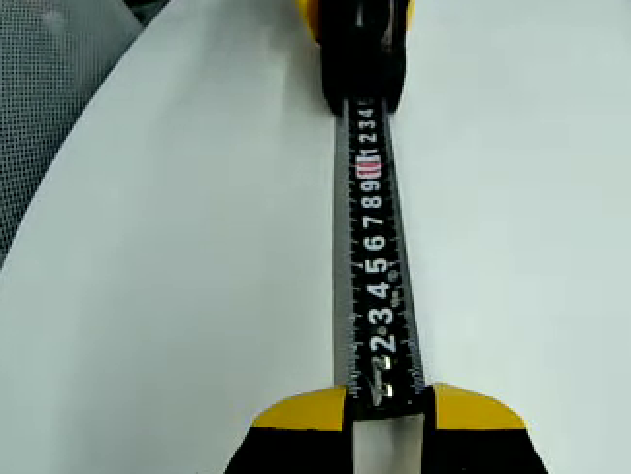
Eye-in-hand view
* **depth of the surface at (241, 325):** 15.5 cm
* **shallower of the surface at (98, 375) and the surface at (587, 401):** The surface at (587, 401)
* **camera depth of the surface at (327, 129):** 21.7 cm
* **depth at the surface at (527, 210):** 16.8 cm
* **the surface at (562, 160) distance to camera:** 18.2 cm
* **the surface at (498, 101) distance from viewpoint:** 21.6 cm
